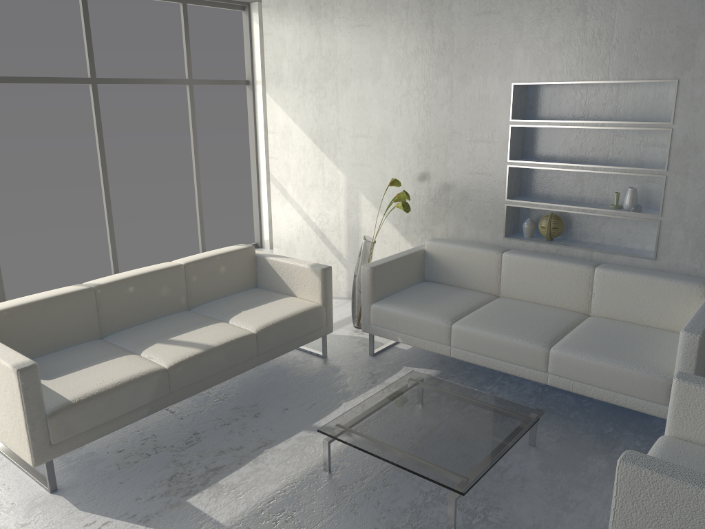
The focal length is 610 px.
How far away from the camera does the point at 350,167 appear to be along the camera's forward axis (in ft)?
15.5

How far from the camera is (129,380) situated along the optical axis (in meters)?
2.78

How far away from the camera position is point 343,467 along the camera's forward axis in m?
2.74

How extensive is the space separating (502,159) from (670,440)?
7.05 ft

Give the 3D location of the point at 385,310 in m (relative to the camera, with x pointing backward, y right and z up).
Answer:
(-3.71, 0.20, -0.28)

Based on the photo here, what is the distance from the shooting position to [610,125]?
137 inches

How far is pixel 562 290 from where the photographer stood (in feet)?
11.8

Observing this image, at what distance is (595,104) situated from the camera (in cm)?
370

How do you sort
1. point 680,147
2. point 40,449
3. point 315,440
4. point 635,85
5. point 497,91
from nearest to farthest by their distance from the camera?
1. point 40,449
2. point 315,440
3. point 680,147
4. point 635,85
5. point 497,91

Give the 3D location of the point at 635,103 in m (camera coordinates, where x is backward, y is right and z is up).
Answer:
(-3.56, 1.65, 0.94)

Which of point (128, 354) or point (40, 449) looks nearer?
point (40, 449)

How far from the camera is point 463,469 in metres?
2.40

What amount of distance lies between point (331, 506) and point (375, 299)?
1.55 meters

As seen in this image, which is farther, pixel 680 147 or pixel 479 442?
pixel 680 147

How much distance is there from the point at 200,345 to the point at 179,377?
221 millimetres

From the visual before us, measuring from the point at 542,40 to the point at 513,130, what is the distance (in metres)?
0.55

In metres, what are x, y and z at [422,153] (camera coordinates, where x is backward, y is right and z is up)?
(-4.30, 0.49, 0.78)

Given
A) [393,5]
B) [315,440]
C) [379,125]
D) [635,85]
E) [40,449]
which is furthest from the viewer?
[379,125]

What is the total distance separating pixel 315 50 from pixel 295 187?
1106 millimetres

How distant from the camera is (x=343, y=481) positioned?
264 cm

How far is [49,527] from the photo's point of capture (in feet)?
7.80

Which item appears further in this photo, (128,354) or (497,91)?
(497,91)

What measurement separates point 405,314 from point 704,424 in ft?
5.68
